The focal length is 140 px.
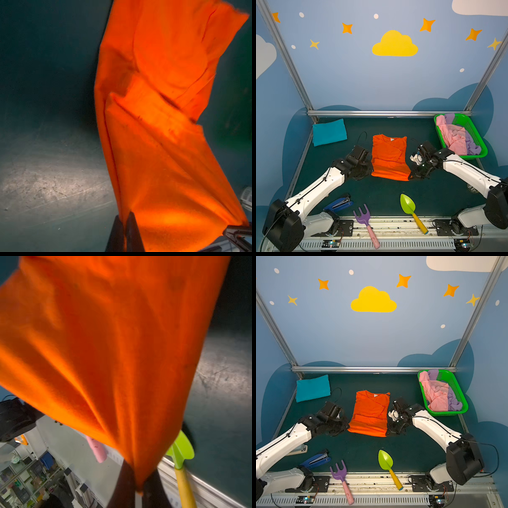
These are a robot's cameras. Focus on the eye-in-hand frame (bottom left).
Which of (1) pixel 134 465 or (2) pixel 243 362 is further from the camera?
(2) pixel 243 362

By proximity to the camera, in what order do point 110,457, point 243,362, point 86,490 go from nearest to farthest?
point 243,362 → point 110,457 → point 86,490

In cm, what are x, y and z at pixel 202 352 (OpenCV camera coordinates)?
(8.0, -2.9, 14.2)

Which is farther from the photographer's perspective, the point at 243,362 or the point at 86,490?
the point at 86,490

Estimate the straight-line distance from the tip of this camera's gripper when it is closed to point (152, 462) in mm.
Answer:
24

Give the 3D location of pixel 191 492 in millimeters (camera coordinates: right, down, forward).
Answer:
(105, 164, 225)

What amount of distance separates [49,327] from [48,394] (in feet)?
0.154

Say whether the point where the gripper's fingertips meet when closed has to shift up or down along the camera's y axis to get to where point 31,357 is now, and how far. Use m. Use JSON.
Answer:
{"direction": "up", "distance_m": 0.064}

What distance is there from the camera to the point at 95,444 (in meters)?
0.360

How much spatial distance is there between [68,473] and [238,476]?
750 mm

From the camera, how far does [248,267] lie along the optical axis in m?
0.097

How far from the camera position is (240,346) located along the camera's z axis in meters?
0.120

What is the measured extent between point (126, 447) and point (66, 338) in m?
0.077

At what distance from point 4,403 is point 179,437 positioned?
1.339 ft

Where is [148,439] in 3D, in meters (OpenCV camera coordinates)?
(0.012, 0.029, 0.077)

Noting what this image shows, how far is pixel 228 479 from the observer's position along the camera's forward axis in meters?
0.189

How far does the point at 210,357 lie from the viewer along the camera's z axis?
0.139m

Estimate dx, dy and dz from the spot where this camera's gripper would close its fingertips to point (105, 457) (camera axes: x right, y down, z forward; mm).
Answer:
(-56, 135, 278)

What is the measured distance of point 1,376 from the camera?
12.6cm

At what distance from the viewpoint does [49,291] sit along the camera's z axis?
118mm

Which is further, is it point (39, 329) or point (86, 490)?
point (86, 490)

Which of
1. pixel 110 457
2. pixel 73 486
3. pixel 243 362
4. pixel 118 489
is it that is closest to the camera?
pixel 118 489

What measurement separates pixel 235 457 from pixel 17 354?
0.250m

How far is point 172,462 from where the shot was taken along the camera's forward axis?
0.244m

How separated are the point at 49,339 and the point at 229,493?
0.283 metres

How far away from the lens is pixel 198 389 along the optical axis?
161 millimetres

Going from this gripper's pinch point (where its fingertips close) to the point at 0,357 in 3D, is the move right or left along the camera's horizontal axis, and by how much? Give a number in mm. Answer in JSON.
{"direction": "left", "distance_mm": 111}
